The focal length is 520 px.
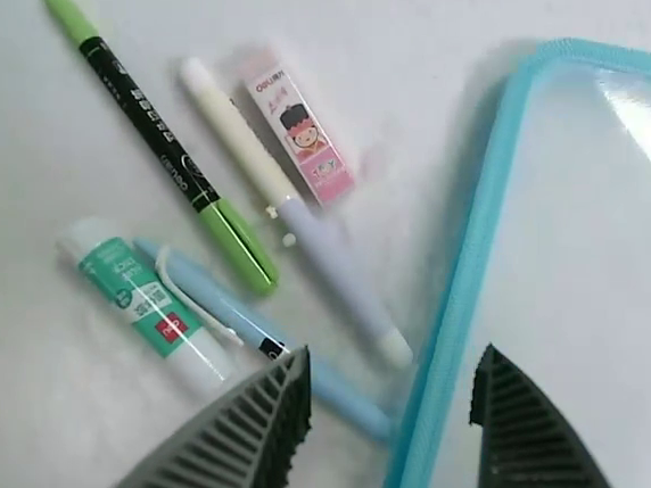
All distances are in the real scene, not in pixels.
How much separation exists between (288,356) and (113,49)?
0.118 metres

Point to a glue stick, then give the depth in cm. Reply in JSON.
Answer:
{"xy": [149, 305], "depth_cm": 17.9}

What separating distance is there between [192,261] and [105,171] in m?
0.042

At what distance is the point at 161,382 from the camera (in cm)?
19.8

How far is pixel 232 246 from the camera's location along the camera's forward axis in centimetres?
17.5

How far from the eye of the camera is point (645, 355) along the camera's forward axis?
19.4 cm

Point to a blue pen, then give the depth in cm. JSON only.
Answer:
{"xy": [337, 394], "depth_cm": 19.2}

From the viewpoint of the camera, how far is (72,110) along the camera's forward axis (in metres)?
0.174

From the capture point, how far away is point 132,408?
0.659ft

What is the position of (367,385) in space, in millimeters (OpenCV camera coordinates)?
(16, 54, 197)

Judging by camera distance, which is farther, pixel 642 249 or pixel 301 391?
pixel 642 249

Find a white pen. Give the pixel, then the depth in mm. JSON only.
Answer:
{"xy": [296, 215], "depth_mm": 174}

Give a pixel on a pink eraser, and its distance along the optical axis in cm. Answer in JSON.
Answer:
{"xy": [298, 141], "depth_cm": 16.9}

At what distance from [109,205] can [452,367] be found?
137 millimetres

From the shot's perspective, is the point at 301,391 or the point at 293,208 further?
the point at 293,208

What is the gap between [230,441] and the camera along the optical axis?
0.094 metres

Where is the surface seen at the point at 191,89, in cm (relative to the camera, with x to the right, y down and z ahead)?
(-4.4, -5.1, 17.0)

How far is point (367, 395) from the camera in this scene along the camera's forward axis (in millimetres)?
198

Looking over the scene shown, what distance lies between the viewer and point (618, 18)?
16.6 centimetres

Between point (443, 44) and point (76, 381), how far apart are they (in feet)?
0.589

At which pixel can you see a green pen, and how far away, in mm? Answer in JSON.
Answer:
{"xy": [158, 154], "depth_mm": 171}
